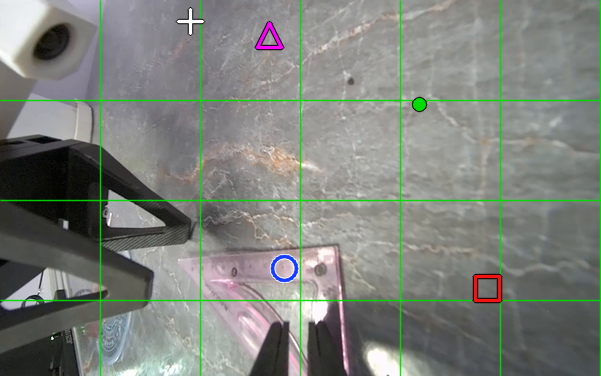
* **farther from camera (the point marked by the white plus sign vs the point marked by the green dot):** point marked by the white plus sign
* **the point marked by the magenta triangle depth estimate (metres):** 0.147
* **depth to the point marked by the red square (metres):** 0.073
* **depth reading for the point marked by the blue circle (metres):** 0.120
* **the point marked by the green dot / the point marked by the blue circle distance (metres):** 0.081
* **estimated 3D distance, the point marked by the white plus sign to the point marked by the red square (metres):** 0.252
